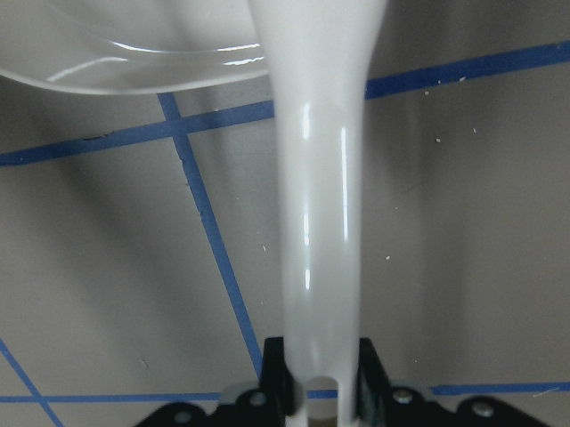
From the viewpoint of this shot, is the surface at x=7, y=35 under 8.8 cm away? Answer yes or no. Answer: No
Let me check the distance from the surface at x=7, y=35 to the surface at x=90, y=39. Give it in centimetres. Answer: 3.9 cm
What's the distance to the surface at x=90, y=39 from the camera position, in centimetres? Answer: 22.6 cm
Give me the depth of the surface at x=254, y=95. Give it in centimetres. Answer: 23.0 cm
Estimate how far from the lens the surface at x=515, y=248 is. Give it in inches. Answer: 9.9 in
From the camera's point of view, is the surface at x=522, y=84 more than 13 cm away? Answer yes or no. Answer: Yes
